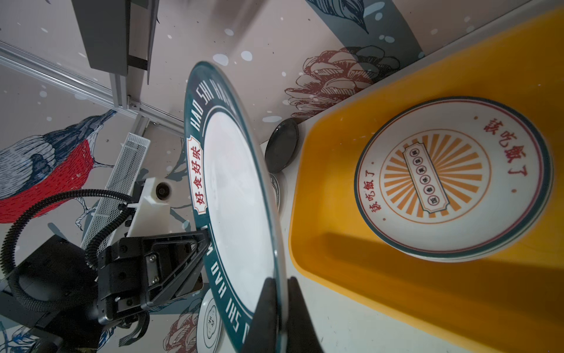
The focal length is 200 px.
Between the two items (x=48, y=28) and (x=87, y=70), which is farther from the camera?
(x=87, y=70)

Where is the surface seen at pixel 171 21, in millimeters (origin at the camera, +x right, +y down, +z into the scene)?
(-201, -261, 363)

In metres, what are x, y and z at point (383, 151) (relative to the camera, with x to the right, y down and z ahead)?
(0.152, -0.030, 0.293)

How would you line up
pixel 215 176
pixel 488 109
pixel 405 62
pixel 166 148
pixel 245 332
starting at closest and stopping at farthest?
1. pixel 245 332
2. pixel 215 176
3. pixel 488 109
4. pixel 405 62
5. pixel 166 148

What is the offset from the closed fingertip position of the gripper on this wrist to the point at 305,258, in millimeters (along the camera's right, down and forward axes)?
(40, 77, 222)

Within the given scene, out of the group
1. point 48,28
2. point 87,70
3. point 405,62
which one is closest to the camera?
point 405,62

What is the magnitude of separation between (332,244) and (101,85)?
72.7 centimetres

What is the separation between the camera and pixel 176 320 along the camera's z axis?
62.2cm

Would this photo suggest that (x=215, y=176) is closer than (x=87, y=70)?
Yes

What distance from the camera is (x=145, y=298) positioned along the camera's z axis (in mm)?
193

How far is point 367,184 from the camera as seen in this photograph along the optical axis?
0.29 metres

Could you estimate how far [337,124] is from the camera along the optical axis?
1.139 feet

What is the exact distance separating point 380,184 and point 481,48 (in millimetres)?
166

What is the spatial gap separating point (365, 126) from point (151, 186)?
32.6cm

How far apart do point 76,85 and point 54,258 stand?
1.804 feet

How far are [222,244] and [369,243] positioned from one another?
0.714 feet

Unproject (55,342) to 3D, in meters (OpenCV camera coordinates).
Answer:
(-0.236, 0.165, 0.206)

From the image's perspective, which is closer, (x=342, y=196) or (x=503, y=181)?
(x=503, y=181)

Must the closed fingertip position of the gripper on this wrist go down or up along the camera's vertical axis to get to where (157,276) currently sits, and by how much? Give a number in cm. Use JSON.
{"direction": "down", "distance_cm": 4.9}

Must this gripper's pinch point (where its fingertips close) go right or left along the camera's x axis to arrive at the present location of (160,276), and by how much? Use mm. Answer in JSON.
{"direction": "left", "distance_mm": 125}

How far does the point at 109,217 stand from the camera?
20.75 inches

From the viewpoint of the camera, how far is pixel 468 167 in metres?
0.21

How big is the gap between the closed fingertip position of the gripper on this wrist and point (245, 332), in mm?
81

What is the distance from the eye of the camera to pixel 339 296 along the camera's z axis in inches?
12.14

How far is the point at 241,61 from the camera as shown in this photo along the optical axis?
0.42m

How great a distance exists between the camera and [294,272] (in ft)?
1.30
